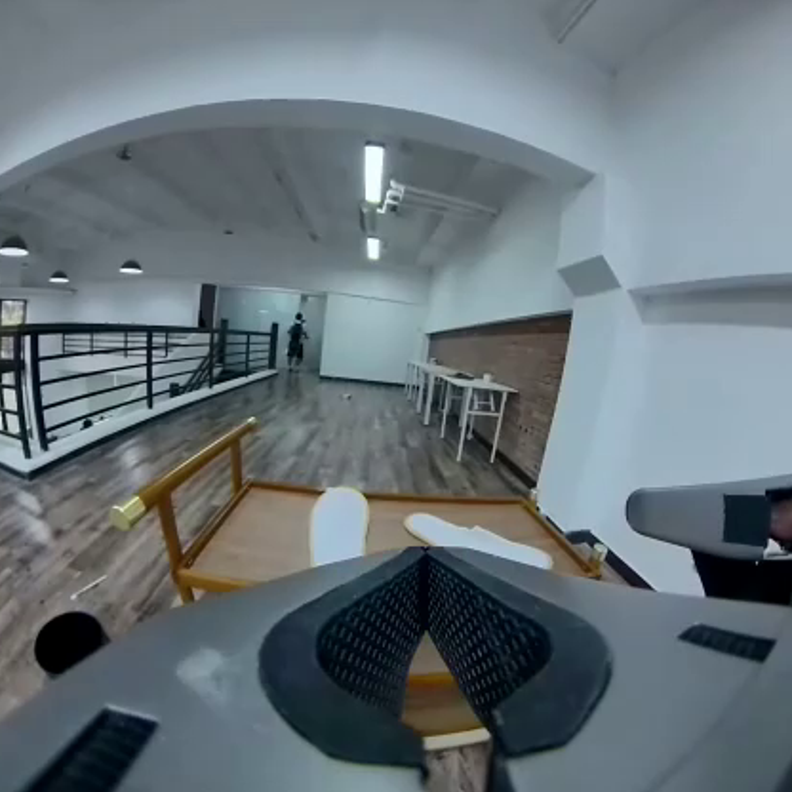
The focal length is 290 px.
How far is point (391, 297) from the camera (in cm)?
556.5
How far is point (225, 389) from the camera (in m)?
4.094
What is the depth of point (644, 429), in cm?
128.3
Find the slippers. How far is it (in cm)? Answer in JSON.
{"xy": [339, 524], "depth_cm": 47.1}
